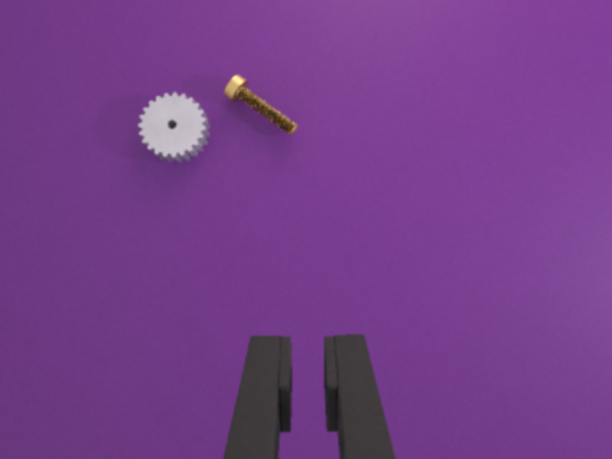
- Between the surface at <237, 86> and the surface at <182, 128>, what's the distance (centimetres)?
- roughly 5 cm
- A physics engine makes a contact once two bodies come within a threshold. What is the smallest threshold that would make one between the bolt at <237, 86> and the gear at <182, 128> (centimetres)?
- roughly 2 cm
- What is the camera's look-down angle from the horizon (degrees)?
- roughly 84°
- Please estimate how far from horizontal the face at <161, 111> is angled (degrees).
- roughly 0°
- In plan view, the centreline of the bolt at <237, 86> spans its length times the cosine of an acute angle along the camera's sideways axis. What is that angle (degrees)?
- roughly 37°
